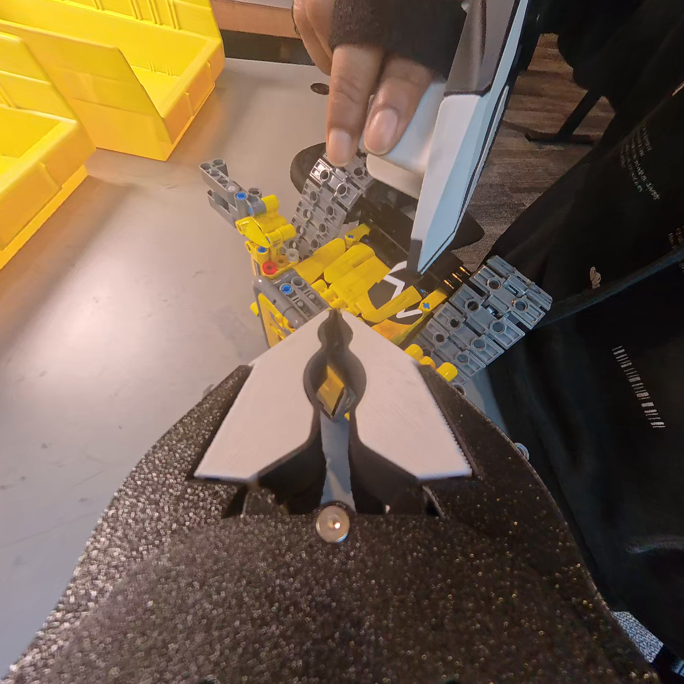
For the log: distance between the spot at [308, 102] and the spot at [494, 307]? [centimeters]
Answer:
47.3 cm
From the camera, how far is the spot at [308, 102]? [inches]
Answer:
17.2 in
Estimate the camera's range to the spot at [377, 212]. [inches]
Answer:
7.2 in
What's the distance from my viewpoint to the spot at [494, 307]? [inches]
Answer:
5.7 in
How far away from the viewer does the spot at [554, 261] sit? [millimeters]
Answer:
223 mm
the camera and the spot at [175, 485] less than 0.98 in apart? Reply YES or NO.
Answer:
NO
